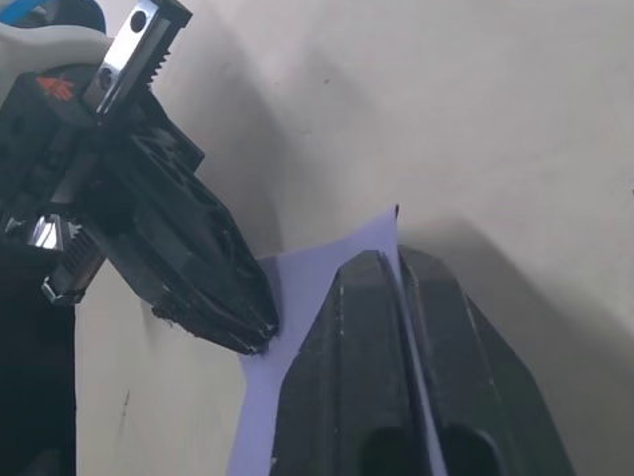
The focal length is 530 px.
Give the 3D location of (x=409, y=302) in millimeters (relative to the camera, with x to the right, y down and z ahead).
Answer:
(15, 10, 82)

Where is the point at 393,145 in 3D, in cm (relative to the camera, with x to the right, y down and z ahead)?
(2.0, -2.4, 13.3)

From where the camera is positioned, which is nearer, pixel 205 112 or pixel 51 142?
pixel 51 142

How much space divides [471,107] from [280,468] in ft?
0.296

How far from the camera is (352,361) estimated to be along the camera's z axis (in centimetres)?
6.7

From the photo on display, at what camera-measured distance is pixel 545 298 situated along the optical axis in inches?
3.71

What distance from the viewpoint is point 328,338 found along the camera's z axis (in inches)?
2.86

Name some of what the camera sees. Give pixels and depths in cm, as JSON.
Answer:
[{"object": "paper", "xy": [305, 281], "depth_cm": 13.9}]

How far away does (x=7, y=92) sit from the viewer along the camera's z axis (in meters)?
0.149

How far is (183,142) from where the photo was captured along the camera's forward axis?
7.04 inches

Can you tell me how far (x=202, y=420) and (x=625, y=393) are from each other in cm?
11.8

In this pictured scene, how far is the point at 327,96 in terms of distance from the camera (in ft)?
0.523

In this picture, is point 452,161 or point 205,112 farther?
point 205,112

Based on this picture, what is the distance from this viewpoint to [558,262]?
0.310 ft

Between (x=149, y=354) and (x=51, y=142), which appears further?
(x=149, y=354)

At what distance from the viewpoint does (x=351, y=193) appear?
13.9cm

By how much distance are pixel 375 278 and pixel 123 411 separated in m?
0.150

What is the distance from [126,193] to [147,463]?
9.0 centimetres
